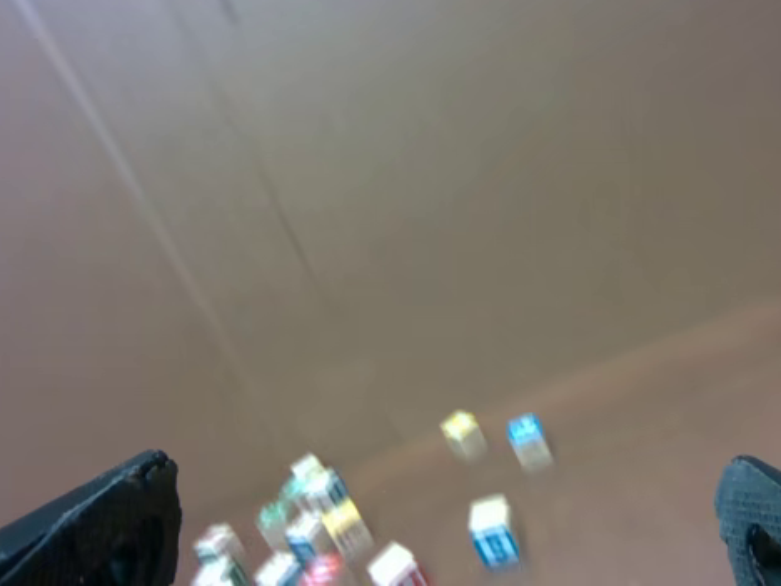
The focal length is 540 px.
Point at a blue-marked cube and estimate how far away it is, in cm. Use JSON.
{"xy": [523, 429], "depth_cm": 50.1}
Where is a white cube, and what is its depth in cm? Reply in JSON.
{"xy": [393, 560], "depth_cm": 41.0}
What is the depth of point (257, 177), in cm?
59.4
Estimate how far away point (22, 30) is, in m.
0.564
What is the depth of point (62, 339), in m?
0.662
